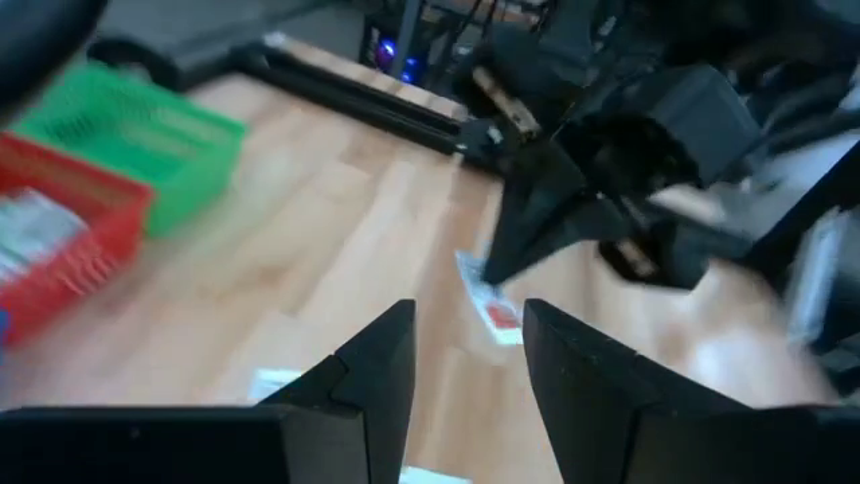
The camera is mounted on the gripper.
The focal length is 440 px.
* **forward gap from the fingertips along the gripper's pointing direction to the red bin located at (109,199):** 181mm
* **the green bin located at (105,118) lateral side vs the fingertips:** left
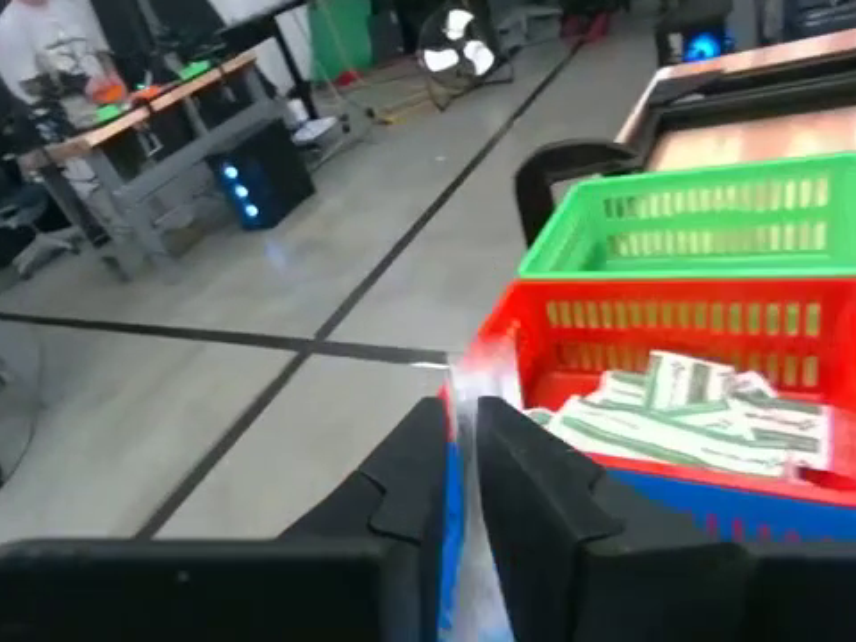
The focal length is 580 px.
* **forward gap from the fingertips along the gripper's pointing direction to the green bin located at (773,216):** 227mm
* **the blue bin located at (740,516) lateral side vs the fingertips:** right
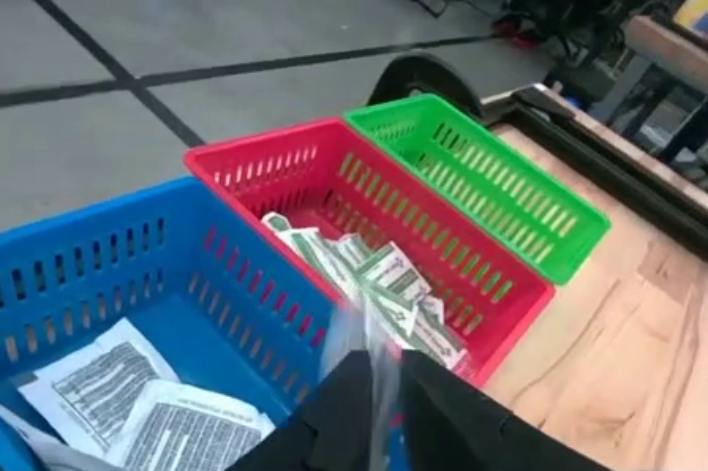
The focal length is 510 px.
* **forward gap from the fingertips along the gripper's pointing direction to the blue bin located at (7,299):** 62mm
* **the blue bin lateral side vs the fingertips:** left
